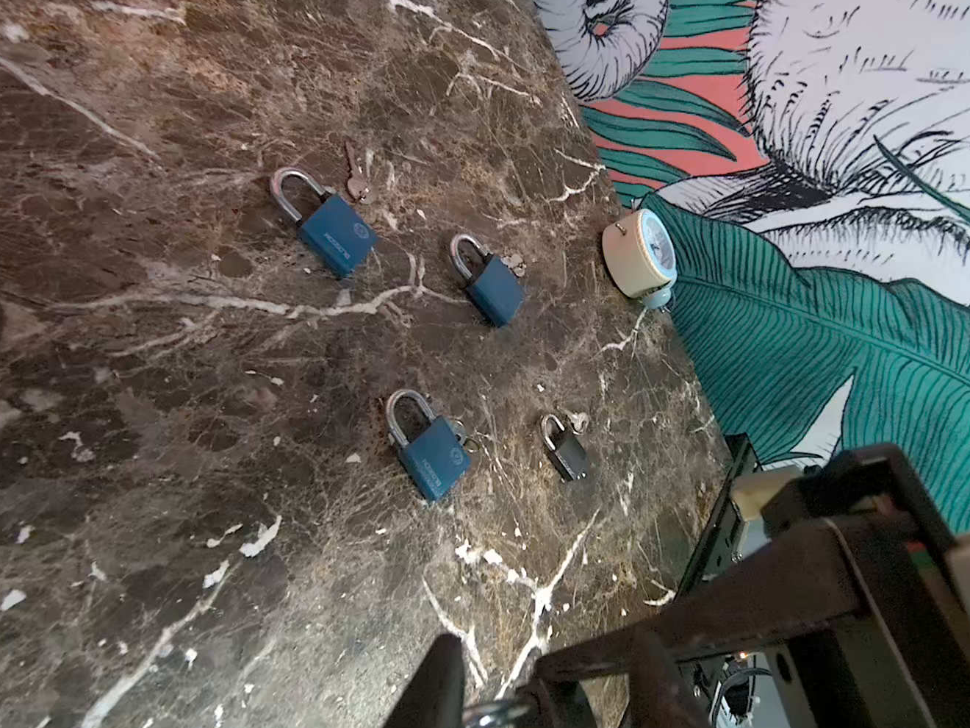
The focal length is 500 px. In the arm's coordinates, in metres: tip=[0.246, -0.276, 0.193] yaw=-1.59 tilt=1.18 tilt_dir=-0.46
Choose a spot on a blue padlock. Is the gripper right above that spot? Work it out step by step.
Blue padlock: pixel (434, 459)
Where the gripper would land: (214, 673)
Gap right in the picture: about 0.083 m
Gap up in the picture: about 0.104 m
Picture right, in the arm's axes = (cos(yaw), sin(yaw)) = (cos(-1.59), sin(-1.59)) = (-0.019, -1.000)
Picture up, in the arm's axes = (-sin(yaw), cos(yaw)) = (1.000, -0.019)
Move = gap right * picture right + gap up * picture up = 0.083 * (-0.019, -1.000) + 0.104 * (1.000, -0.019) = (0.102, -0.085) m
New position = tip + move = (0.246, -0.276) + (0.102, -0.085) = (0.348, -0.361) m
Distance to move = sqrt(0.102^2 + (-0.085)^2) = 0.133 m
Lined up (within 0.02 m)? 0.133 >= 0.02, so no
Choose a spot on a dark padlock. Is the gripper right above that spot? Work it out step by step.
Dark padlock: pixel (566, 454)
Where the gripper would land: (214, 673)
Gap right in the picture: about 0.211 m
Gap up in the picture: about 0.144 m
Picture right, in the arm's axes = (cos(yaw), sin(yaw)) = (cos(-1.59), sin(-1.59)) = (-0.019, -1.000)
Picture up, in the arm's axes = (-sin(yaw), cos(yaw)) = (1.000, -0.019)
Move = gap right * picture right + gap up * picture up = 0.211 * (-0.019, -1.000) + 0.144 * (1.000, -0.019) = (0.140, -0.214) m
New position = tip + move = (0.246, -0.276) + (0.140, -0.214) = (0.386, -0.490) m
Distance to move = sqrt(0.140^2 + (-0.214)^2) = 0.256 m
Lined up (within 0.02 m)? 0.256 >= 0.02, so no
